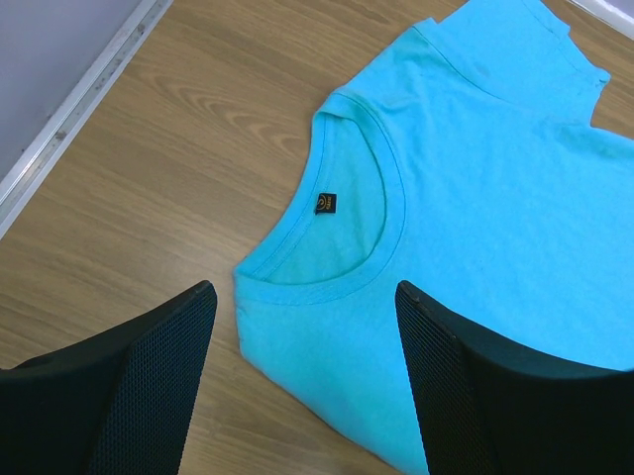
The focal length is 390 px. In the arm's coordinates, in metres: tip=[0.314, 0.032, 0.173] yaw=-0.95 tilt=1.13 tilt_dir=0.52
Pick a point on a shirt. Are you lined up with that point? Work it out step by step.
Shirt: at (475, 197)
Spot straight below the gripper: (270, 315)
Offset right in the image ≈ 0.184 m
Offset up in the image ≈ 0.107 m
Image right, in the arm's axes = (cos(yaw), sin(yaw)) = (cos(-0.95), sin(-0.95)) = (0.582, -0.813)
Image up, in the arm's axes = (-sin(yaw), cos(yaw)) = (0.813, 0.582)
Move = offset right * image right + offset up * image up = 0.184 * (0.582, -0.813) + 0.107 * (0.813, 0.582) = (0.194, -0.087) m
Target = tip + move = (0.314, 0.032) + (0.194, -0.087) = (0.508, -0.055) m
Distance to move = sqrt(0.194^2 + (-0.087)^2) = 0.213 m
Lined up (within 0.02 m)? 0.213 >= 0.02, so no
